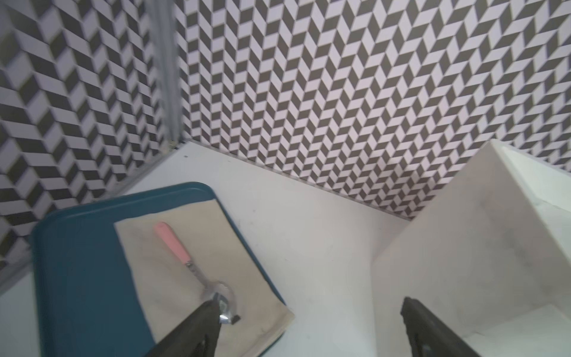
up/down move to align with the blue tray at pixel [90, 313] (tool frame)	Down 14.0 centimetres
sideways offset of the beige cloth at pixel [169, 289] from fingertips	Left 18.3 centimetres
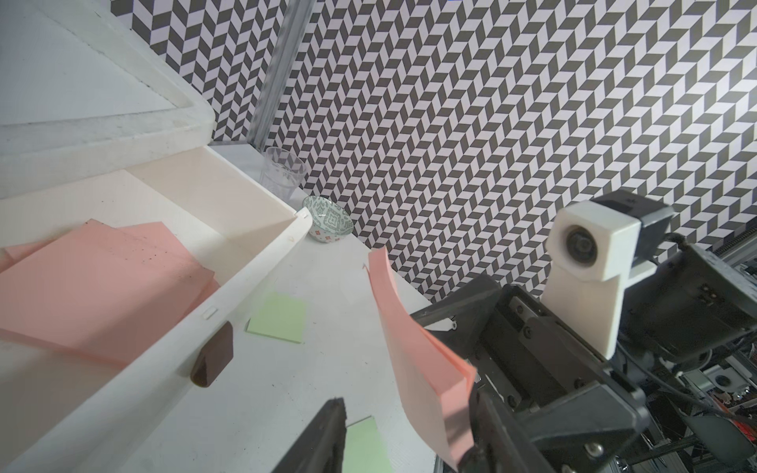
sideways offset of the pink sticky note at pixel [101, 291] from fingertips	Left 18.4 centimetres
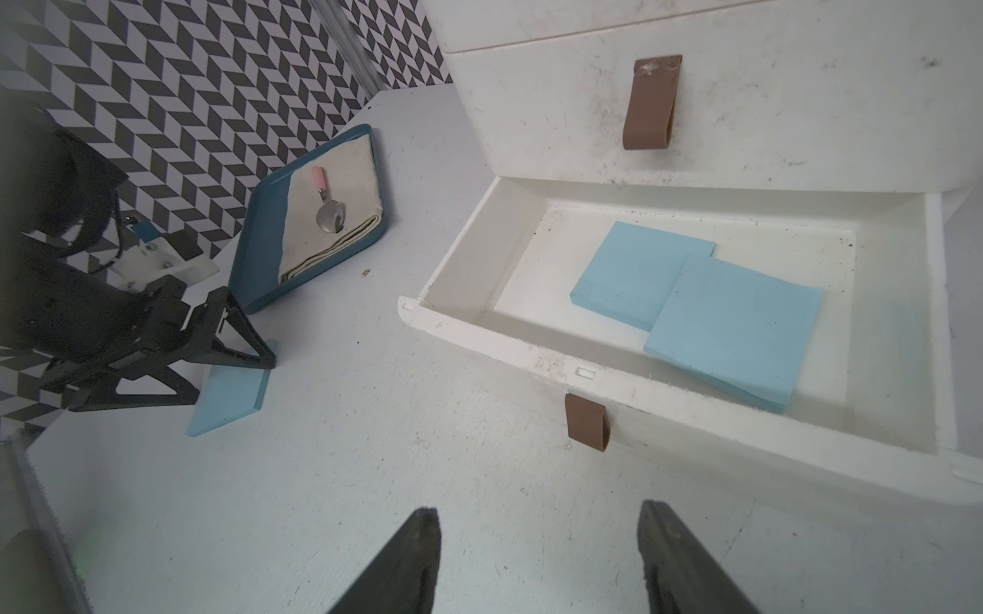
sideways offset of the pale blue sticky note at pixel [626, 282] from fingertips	Right 7.5 centimetres
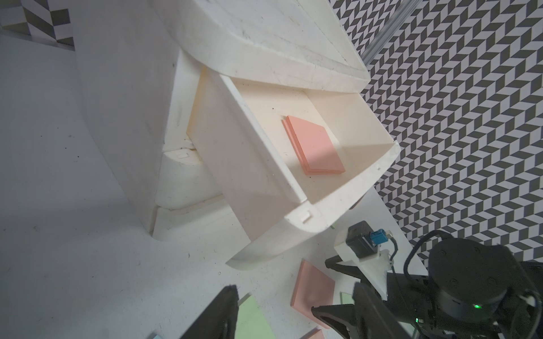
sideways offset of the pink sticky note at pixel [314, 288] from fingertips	Right 4.5 centimetres
